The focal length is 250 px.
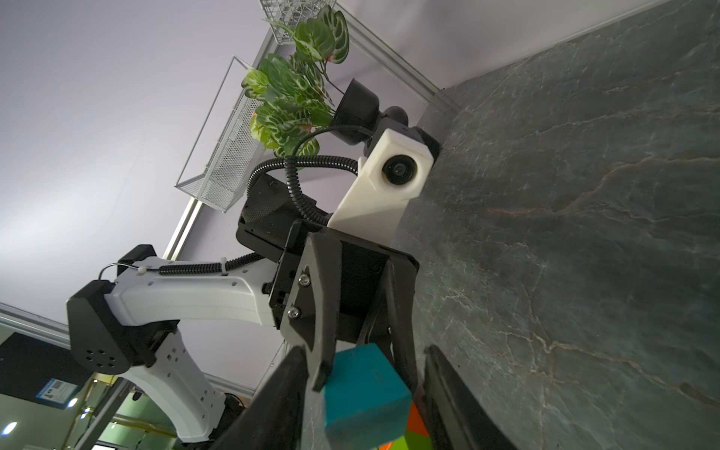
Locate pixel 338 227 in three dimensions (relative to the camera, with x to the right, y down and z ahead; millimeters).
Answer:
(-15, 6, 170)

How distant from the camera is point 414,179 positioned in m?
0.148

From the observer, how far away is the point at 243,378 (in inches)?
32.03

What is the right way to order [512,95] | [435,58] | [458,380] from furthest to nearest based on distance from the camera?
[435,58], [512,95], [458,380]

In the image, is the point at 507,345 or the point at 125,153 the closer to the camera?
the point at 507,345

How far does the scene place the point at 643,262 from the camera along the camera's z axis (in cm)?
13.7

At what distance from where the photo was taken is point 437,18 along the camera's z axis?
395 millimetres

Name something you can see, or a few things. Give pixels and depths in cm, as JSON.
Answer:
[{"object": "teal painted wooden block", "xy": [365, 393], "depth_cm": 9.3}]

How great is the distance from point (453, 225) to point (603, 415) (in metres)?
0.196

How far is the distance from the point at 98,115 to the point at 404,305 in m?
0.810

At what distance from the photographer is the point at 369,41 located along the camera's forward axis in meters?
0.582

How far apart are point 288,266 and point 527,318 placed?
0.180m

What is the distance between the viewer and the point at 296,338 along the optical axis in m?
0.137

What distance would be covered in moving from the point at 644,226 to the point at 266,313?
0.980 feet

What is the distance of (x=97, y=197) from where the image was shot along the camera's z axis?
2.031 feet

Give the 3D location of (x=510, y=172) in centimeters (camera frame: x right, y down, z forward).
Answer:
(15.3, -4.4, 25.9)

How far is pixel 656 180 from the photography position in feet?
0.488

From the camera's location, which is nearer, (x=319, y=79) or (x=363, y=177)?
(x=363, y=177)
